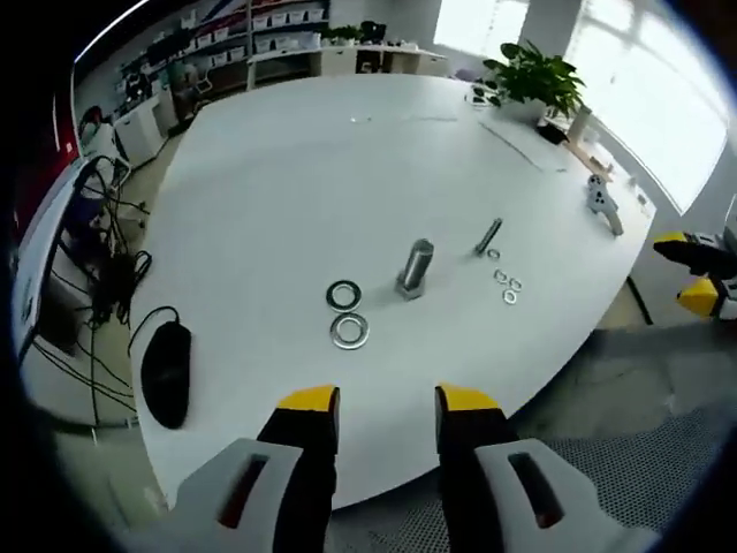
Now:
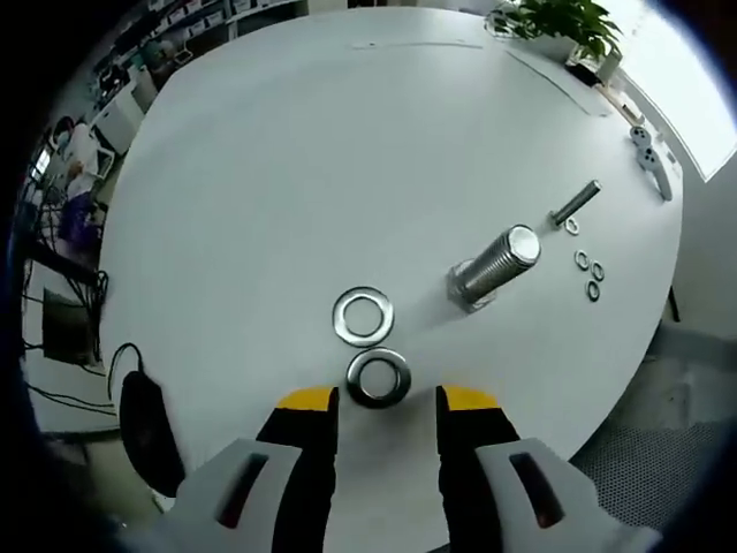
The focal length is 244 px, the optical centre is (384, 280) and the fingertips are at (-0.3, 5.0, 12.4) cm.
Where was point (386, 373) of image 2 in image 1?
[354, 329]
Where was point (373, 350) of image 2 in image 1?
[348, 315]
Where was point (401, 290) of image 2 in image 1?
[368, 282]
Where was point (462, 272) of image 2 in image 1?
[403, 272]
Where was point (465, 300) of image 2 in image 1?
[405, 290]
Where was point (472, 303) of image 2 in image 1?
[408, 292]
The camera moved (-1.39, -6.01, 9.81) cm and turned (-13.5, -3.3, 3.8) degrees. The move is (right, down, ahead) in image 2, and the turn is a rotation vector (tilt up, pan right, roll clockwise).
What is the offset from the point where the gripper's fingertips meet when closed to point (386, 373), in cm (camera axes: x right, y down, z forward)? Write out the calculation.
Match in image 1: (354, 329)
Lens distortion: small
Corrected for the turn = (354, 329) rotated by (13.5, 3.3, -3.8) degrees = (370, 272)
Parallax in y = 272 - 373 = -101 px
Pixels from centre = 272 - 280 = -8 px
Depth = (focal length · move down - pixels from centre · move ahead) / parallax = (244 · (-6.01) - (-8) · 9.81) / (-101) = (-1466.44 - (-78.48)) / (-101) = -1387.96 / (-101) = 13.7 cm
Right of the camera ≈ 0.1 cm
Down from the camera ≈ 5.6 cm
From the fingertips = (right, down, depth) - fingertips = (0.1, 5.6, 13.7) - (-0.3, 5.0, 12.4) = (0.4, 0.6, 1.3) cm
Between the fingers? maybe
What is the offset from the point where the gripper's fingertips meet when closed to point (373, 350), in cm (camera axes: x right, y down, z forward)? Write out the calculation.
Match in image 1: (348, 315)
Lens distortion: small
Corrected for the turn = (348, 315) rotated by (13.5, 3.3, -3.8) degrees = (363, 259)
Parallax in y = 259 - 350 = -91 px
Pixels from centre = 259 - 280 = -21 px
Depth = (focal length · move down - pixels from centre · move ahead) / parallax = (244 · (-6.01) - (-21) · 9.81) / (-91) = (-1466.44 - (-206.01)) / (-91) = -1260.43 / (-91) = 13.9 cm
Right of the camera = (x - centre x) · depth / focal length = (373 - 384) · 13.9 / 244 = -0.6 cm
Down from the camera = (y - centre y) · depth / focal length = (350 - 280) · 13.9 / 244 = 4.0 cm
From the fingertips = (right, down, depth) - fingertips = (-0.6, 4.0, 13.9) - (-0.3, 5.0, 12.4) = (-0.3, -1.0, 1.5) cm
Between the fingers? maybe
